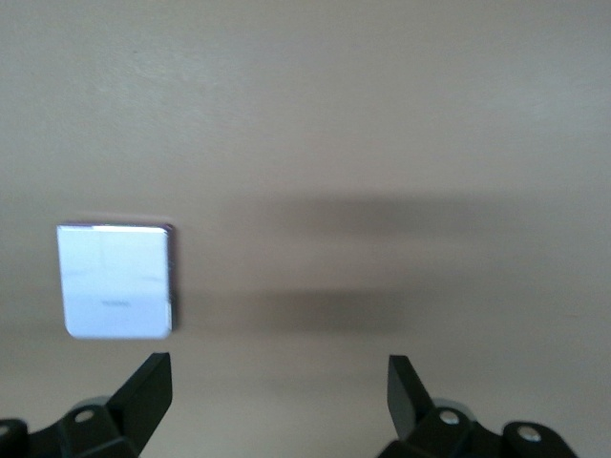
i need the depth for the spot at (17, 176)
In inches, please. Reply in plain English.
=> The estimated depth of the spot at (17, 176) from the camera is 10.3 inches.
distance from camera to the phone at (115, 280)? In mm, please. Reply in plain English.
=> From the viewpoint of this photo, the phone at (115, 280) is 266 millimetres away.
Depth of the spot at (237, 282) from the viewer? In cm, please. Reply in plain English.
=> In camera coordinates, the spot at (237, 282) has a depth of 28.8 centimetres.
